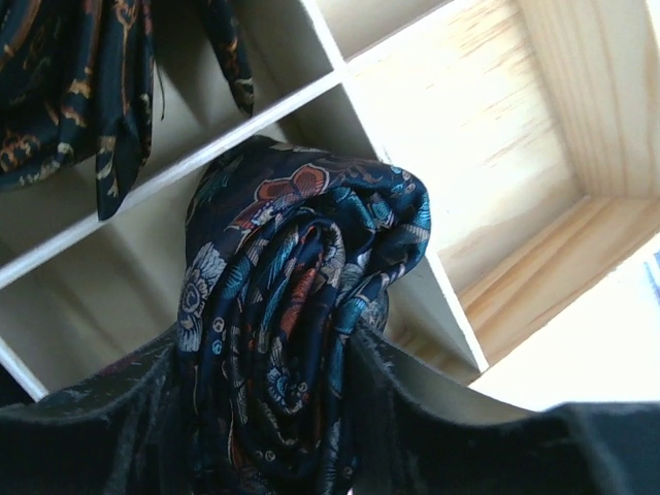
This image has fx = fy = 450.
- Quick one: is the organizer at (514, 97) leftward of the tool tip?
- no
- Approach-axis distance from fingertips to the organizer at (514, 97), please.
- about 9.2 cm
